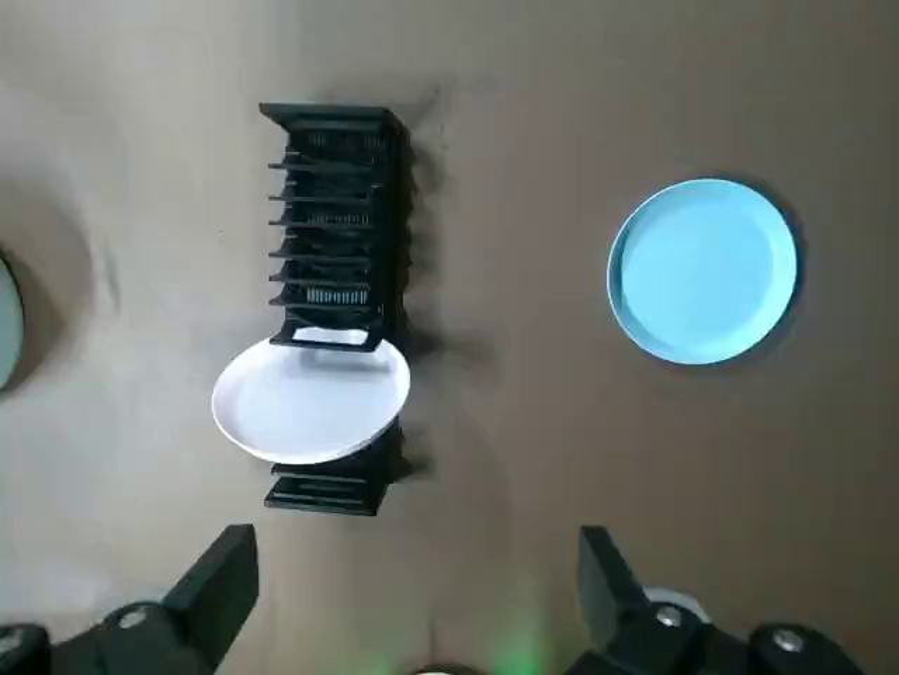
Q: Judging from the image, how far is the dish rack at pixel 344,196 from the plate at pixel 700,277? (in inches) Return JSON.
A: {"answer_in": 14.6}
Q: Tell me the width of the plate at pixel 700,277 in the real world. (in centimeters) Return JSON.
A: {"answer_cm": 18.6}
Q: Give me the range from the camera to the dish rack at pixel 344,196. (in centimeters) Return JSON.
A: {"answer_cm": 53.8}
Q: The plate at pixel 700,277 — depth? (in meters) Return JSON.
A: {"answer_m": 0.557}
